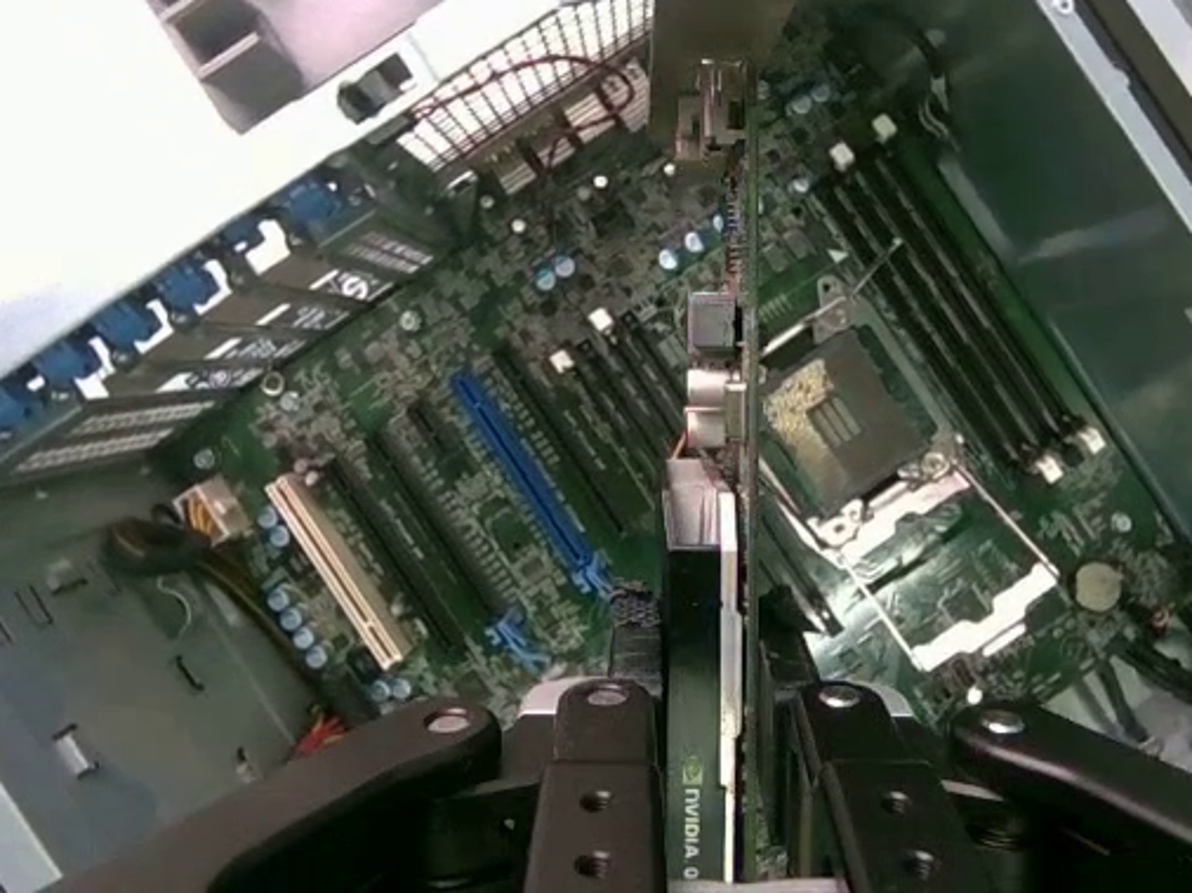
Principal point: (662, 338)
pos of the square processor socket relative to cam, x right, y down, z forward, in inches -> (2.8, 1.2, 14.8)
